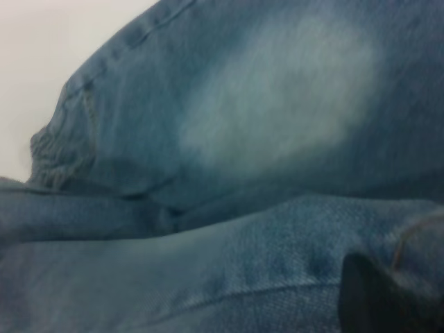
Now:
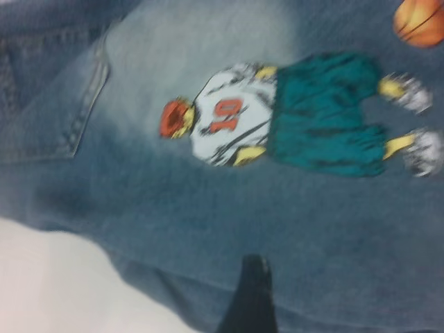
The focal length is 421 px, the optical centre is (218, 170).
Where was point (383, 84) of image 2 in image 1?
out of view
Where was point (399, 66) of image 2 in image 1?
out of view
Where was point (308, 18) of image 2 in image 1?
out of view
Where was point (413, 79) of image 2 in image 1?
out of view
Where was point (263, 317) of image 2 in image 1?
on the gripper
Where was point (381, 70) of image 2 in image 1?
out of view
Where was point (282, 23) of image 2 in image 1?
out of view
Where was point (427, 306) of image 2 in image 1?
out of view
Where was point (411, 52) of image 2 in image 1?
out of view
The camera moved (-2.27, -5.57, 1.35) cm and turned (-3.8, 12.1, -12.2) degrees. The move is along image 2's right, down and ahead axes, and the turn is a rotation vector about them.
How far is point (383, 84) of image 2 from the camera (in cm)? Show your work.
Same point in image 1: out of view, so can't triangulate
Estimated depth: about 20.4 cm
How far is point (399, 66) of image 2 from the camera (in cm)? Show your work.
Same point in image 1: out of view, so can't triangulate
Estimated depth: about 20.6 cm
